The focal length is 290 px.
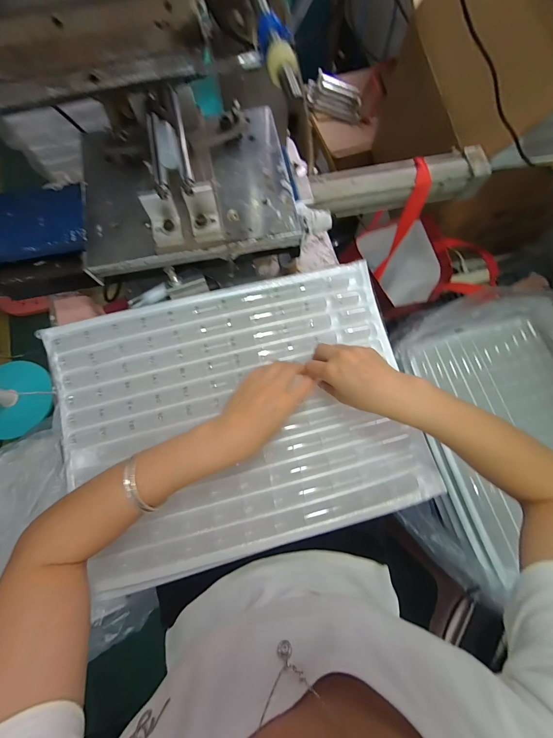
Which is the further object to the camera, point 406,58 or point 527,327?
point 406,58

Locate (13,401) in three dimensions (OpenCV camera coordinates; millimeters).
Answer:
(-916, 112, 1021)

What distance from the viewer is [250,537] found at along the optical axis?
0.361 m

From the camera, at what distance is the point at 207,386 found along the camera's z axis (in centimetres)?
39.5

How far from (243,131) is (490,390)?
2.035ft

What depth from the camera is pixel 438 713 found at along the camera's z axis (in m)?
0.160

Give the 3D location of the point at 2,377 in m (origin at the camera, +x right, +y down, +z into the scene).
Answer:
(-0.970, 0.032, 1.040)

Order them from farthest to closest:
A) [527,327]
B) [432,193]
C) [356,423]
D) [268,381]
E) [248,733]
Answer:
[527,327]
[432,193]
[356,423]
[268,381]
[248,733]

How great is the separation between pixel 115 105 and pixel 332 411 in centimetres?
51.0

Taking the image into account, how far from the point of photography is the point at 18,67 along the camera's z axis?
204mm

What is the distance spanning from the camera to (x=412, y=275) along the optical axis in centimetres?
75.2

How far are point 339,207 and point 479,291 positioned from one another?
15.62 inches

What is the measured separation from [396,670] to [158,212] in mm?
434

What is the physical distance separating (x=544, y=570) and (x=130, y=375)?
1.498ft

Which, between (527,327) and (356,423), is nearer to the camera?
(356,423)

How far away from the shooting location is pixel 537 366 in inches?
24.17

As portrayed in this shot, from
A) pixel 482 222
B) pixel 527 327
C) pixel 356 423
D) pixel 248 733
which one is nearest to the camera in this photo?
pixel 248 733

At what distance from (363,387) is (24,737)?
1.097ft

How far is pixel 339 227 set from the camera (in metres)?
0.985

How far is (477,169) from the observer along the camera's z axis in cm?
42.3

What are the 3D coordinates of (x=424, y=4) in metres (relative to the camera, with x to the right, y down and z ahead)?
(0.325, -0.800, 0.645)

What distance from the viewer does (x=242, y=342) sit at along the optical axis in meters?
0.415

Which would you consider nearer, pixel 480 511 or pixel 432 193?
pixel 432 193
